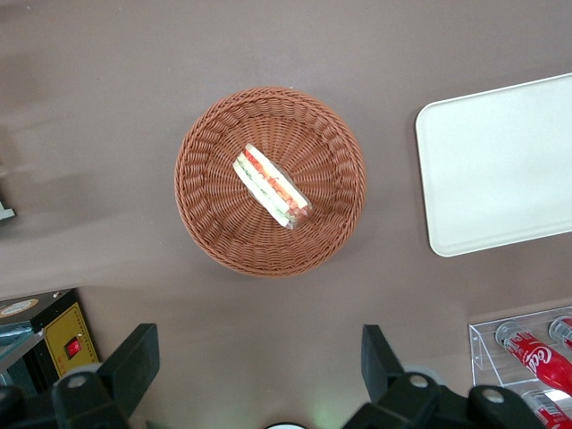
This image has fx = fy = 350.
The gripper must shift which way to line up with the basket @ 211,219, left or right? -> Left
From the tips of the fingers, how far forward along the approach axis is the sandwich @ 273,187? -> 0.342 m
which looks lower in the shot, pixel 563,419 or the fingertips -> Pixel 563,419
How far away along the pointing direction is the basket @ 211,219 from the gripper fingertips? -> 0.420 m
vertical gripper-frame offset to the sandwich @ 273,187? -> Up: 0.042 m
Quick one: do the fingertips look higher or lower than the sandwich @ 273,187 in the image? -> Lower
